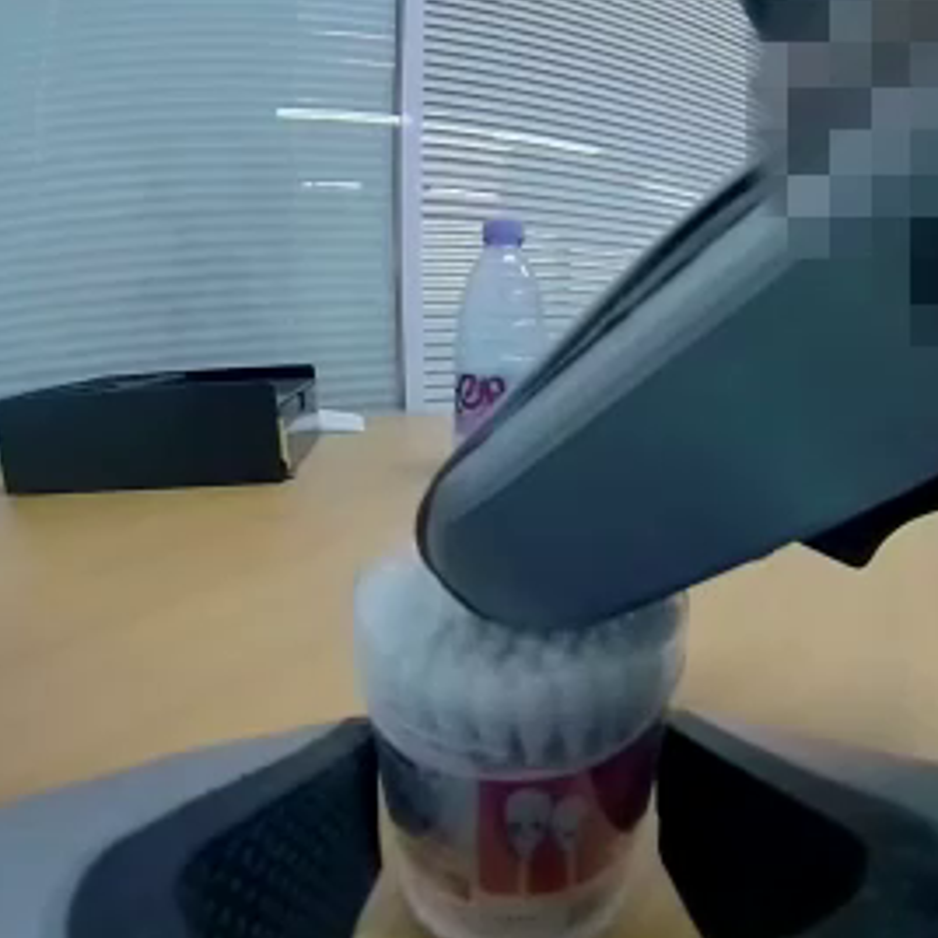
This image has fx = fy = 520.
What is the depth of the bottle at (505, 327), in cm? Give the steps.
True span ≈ 6.3 cm
Edge pixels: (456, 327), (544, 327)
Apparent span = 544 − 456 = 88 px
Depth = focal length × true span ÷ apparent span = 520 × 6.3 ÷ 88 = 37.2 cm
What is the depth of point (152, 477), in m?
0.375
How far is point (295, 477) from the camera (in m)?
0.417
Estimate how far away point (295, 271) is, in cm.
72.1
